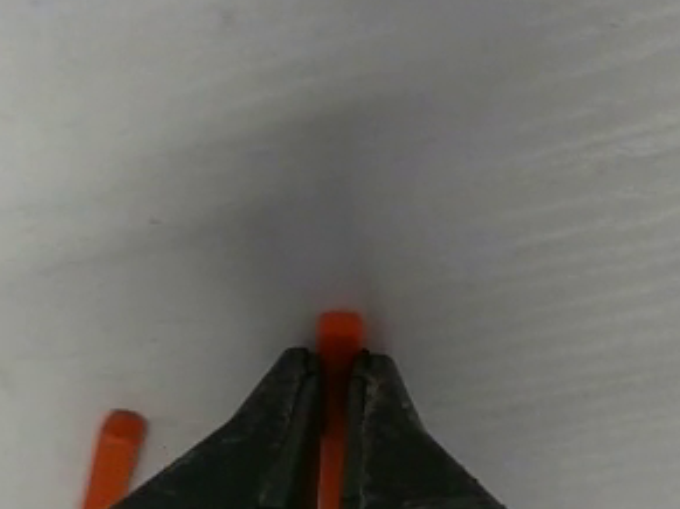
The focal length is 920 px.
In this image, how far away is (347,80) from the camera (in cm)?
13.0

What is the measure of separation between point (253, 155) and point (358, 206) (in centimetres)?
1.7

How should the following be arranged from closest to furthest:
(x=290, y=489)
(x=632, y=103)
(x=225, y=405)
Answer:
(x=290, y=489), (x=632, y=103), (x=225, y=405)

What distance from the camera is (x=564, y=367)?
147mm

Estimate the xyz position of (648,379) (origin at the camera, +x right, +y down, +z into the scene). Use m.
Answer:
(0.050, 0.020, 0.147)

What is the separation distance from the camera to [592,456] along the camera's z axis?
15.4 cm

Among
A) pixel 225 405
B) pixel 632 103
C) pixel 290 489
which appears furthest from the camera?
pixel 225 405

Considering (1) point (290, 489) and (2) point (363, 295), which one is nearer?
(1) point (290, 489)

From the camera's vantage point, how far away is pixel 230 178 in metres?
0.14

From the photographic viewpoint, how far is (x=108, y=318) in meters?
0.15

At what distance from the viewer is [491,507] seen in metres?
0.08

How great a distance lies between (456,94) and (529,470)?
0.07 meters

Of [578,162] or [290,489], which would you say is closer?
[290,489]

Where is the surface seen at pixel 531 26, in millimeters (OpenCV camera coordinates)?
(26, -31, 126)

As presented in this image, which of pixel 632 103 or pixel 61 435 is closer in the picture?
pixel 632 103

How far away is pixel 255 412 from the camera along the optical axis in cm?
11.2

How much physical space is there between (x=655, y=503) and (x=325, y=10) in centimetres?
10.1

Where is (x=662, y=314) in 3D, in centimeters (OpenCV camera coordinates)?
(5.1, 0.9, 14.2)

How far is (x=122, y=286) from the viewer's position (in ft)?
0.48

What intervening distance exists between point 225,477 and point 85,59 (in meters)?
0.07

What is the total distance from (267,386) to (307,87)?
0.139 ft

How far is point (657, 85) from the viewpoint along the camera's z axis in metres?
0.13

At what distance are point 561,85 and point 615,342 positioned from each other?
0.04 m
